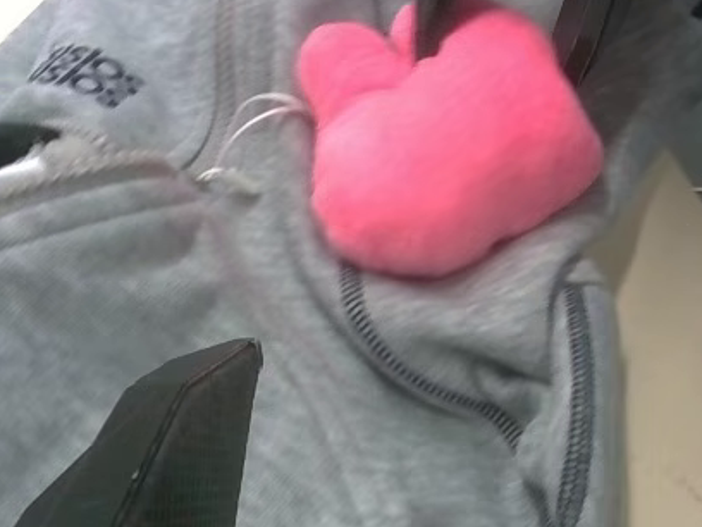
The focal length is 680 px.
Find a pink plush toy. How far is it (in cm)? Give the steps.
Position in the image: (451, 152)
Opposite edges: (314, 166), (579, 104)
Size in the image = sqrt((579 - 314)**2 + (166 - 104)**2) = 272 px
Actual size ~ 7.2 cm
Depth = focal length * actual size / size in the image = 680 * 7.2 / 272 = 18.0 cm
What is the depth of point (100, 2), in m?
0.241
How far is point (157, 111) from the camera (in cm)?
22.0
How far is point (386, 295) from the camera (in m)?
0.179
